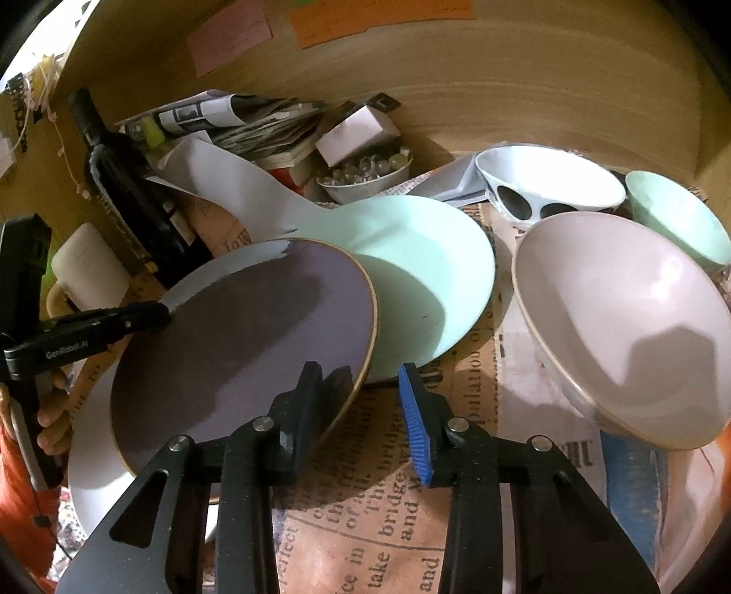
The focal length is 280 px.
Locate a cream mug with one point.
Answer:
[87,269]

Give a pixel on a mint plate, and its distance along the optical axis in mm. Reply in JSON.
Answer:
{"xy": [425, 273], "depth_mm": 200}

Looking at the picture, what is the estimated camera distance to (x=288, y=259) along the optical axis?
7.65 inches

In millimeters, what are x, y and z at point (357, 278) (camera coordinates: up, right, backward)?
(14, 1, -154)

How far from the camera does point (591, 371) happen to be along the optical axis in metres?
0.115

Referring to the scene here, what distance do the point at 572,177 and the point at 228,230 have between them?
34.8cm

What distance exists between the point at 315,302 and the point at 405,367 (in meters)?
0.074

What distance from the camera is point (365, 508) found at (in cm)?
10.2

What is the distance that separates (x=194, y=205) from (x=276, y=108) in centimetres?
14.7

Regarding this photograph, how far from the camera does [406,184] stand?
0.251 meters

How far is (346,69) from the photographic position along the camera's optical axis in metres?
0.246

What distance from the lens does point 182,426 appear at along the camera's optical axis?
0.130 m

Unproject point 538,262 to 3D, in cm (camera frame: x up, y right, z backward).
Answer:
(2.1, 9.6, -12.7)

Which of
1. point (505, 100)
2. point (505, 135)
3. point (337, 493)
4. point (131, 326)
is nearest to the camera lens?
point (337, 493)

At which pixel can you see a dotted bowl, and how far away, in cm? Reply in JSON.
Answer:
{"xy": [548, 187], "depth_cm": 22.3}

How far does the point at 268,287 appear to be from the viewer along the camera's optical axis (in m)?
0.190

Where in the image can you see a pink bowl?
(626,329)

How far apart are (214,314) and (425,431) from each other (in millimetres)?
175

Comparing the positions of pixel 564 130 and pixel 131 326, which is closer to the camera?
pixel 131 326

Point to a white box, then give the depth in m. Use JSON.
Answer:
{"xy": [356, 133], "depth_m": 0.243}

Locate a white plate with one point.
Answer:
(92,457)

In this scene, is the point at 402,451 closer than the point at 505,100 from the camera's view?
Yes

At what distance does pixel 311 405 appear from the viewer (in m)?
0.090
